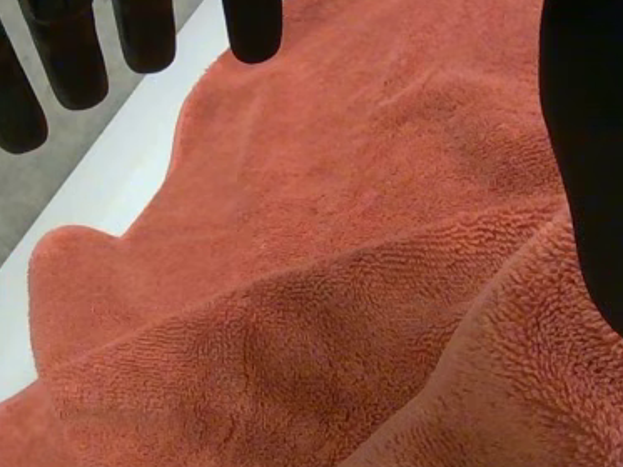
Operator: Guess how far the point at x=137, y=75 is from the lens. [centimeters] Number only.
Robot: 74.9
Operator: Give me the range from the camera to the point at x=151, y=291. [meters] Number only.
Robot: 0.363
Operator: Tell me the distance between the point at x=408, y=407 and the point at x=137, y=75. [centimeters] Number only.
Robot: 64.4
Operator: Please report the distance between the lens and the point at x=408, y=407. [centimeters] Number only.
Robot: 19.4
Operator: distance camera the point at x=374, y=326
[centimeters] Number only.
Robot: 21.8
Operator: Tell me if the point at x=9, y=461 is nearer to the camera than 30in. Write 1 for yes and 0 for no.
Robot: 1
